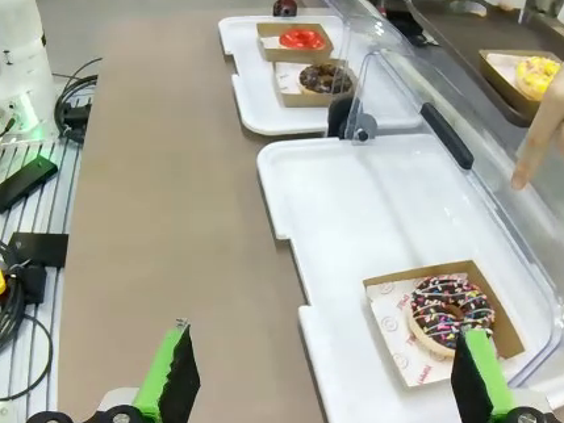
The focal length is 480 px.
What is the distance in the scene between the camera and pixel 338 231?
1.923 ft

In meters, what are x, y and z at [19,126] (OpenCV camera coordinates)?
(-0.567, -0.179, 0.908)

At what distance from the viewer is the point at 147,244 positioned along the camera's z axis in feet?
1.841

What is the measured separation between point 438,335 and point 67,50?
3057mm

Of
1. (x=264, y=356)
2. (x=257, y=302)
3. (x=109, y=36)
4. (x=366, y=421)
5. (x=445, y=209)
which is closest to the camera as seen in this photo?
(x=366, y=421)

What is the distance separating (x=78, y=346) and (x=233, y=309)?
172 millimetres

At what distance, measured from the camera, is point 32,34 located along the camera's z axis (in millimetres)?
835

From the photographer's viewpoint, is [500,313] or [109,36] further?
[109,36]

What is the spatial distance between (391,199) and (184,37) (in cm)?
61.8

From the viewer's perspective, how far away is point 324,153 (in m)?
0.681

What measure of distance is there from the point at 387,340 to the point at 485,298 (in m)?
0.119

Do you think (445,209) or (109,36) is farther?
(109,36)

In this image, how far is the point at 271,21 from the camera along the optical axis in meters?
1.005

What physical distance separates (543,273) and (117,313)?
1.361ft

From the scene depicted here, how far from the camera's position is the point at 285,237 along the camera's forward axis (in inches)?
21.71

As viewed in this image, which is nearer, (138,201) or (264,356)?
(264,356)

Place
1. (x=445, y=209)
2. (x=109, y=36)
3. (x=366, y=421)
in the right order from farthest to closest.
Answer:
(x=109, y=36) → (x=445, y=209) → (x=366, y=421)

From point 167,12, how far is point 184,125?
9.750 ft

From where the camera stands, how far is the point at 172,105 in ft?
2.562

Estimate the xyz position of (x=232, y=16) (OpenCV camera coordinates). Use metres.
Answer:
(-0.123, -0.468, 1.077)

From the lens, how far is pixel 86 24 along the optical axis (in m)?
3.113

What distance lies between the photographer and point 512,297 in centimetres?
52.3

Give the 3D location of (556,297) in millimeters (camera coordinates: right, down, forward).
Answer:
(199, 64, 303)
